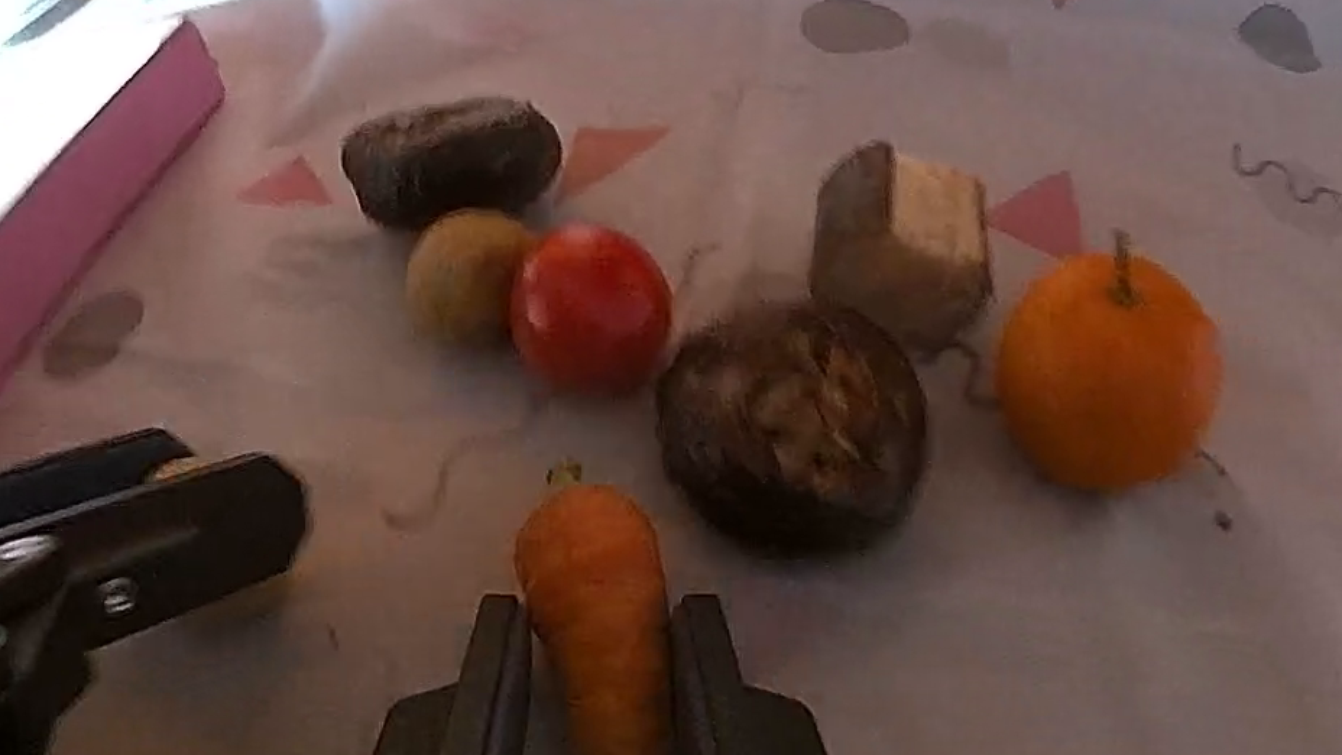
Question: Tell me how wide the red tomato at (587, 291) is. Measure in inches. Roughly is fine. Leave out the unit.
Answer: 1

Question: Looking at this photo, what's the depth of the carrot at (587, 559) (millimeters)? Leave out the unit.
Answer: 119

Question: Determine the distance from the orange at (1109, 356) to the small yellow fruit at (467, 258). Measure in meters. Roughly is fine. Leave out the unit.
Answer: 0.11

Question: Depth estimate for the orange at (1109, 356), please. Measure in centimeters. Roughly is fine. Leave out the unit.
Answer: 12

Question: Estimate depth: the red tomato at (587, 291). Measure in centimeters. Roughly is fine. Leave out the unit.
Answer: 15

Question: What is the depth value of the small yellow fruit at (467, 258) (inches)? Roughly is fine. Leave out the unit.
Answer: 6

